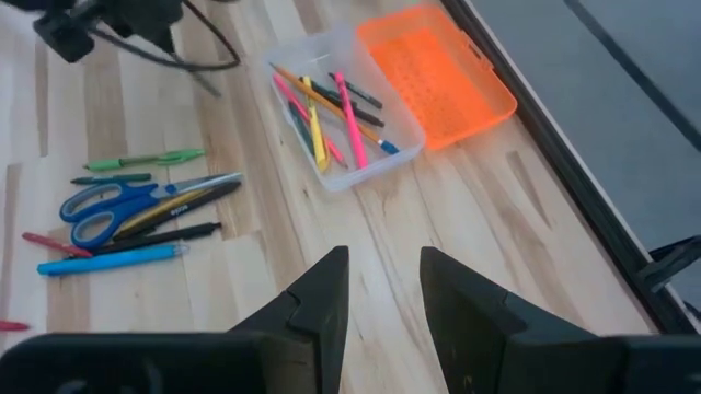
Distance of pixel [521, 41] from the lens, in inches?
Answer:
About 70.3 in.
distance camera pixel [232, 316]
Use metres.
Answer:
About 0.353 m.
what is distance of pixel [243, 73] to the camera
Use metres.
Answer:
About 0.486 m.
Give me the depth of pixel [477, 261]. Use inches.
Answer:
About 15.2 in.
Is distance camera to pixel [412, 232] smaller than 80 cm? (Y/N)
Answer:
Y.
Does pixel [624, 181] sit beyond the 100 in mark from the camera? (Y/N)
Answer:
N.
